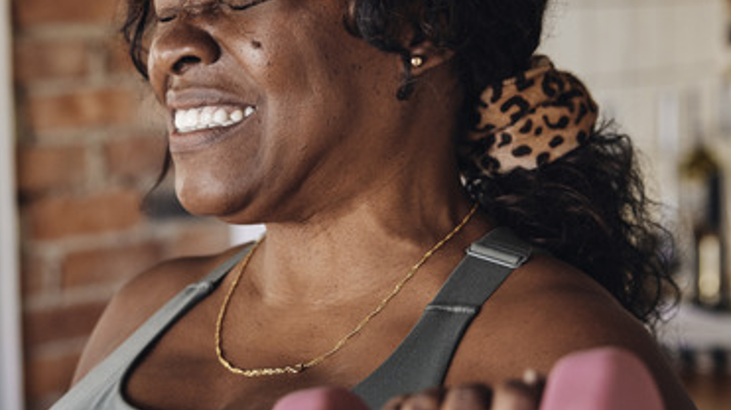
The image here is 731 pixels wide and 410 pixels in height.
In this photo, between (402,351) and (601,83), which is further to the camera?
(601,83)

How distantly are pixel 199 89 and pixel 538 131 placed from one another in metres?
0.24

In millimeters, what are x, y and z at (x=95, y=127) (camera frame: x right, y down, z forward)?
(-411, -119, 2420)

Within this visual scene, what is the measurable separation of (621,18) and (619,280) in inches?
102

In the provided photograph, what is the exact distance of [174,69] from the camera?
1.01m

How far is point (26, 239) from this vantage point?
2.36m

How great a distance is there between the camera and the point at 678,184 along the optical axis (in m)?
3.90

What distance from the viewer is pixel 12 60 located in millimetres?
2314

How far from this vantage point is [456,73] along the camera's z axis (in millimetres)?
1066

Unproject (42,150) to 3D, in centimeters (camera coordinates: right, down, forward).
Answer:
(-48, -8, 237)

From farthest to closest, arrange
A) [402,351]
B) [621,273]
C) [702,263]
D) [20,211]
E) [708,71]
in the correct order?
[708,71], [702,263], [20,211], [621,273], [402,351]

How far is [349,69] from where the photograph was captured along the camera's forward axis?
998 mm

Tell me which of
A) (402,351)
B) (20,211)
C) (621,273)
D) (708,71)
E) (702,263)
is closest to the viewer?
(402,351)

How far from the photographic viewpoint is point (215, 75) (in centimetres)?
99

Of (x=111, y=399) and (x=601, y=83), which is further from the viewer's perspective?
(x=601, y=83)

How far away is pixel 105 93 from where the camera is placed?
243 centimetres

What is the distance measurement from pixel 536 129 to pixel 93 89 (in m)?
1.44

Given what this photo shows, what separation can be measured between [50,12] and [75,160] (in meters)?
0.22

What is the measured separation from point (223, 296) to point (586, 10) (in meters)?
2.50

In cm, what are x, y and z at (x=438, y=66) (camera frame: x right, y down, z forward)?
(5, -9, 104)

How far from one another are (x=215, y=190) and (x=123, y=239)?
4.93ft

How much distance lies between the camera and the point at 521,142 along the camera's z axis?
108 cm
